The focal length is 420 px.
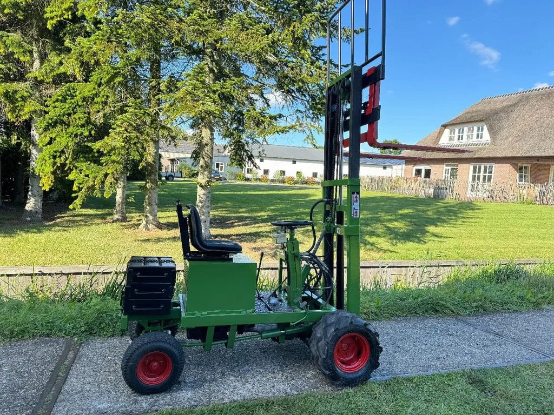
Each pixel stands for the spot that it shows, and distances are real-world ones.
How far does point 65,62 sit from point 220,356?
10.0 meters

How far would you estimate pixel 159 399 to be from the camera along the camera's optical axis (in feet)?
10.4

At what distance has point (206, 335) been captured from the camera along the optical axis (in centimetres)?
350

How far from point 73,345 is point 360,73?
3782 millimetres

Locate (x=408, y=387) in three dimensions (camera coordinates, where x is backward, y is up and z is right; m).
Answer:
(-3.46, -1.49, 1.09)

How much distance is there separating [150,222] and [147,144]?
167 inches

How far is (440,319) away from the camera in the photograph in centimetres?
538

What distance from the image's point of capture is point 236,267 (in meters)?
3.45

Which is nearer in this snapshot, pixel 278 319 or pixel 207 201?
pixel 278 319

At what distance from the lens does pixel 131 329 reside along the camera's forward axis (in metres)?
3.85

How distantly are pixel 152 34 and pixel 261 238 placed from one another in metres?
6.28

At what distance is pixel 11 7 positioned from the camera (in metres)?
11.5

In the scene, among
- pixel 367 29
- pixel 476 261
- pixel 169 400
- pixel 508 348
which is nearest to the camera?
pixel 169 400

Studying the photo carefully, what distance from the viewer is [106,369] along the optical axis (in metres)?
3.60

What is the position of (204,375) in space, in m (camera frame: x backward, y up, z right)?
(-3.57, -1.44, -0.62)

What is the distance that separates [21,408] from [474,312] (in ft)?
17.2

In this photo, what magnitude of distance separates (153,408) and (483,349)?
3.36 metres

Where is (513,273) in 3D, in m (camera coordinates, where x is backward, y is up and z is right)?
(-6.92, -1.10, 3.91)

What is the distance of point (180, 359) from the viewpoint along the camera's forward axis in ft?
10.8

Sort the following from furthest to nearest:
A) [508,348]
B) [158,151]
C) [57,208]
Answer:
1. [57,208]
2. [158,151]
3. [508,348]

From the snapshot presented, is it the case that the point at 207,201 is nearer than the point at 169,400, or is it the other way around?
the point at 169,400

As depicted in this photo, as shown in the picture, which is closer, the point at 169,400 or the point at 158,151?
the point at 169,400

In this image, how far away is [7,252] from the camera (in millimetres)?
9039
